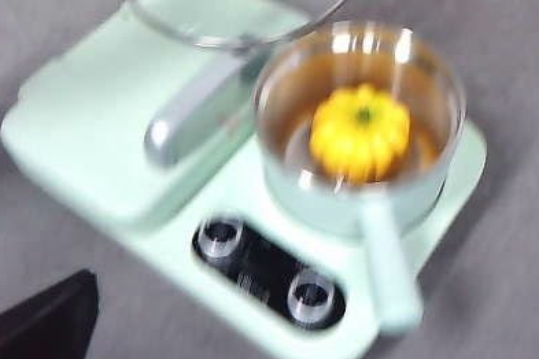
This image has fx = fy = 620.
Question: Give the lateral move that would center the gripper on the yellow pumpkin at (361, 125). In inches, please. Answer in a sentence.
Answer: Relative to the jaws, the side-to-side position of the yellow pumpkin at (361, 125) is 1.1 inches right.

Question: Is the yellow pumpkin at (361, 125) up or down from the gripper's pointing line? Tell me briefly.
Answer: It's down in the gripper's frame.

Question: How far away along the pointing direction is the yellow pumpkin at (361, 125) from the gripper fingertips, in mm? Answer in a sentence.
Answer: Depth-wise, along the approach, the yellow pumpkin at (361, 125) lies in front of the fingers by 350 millimeters.

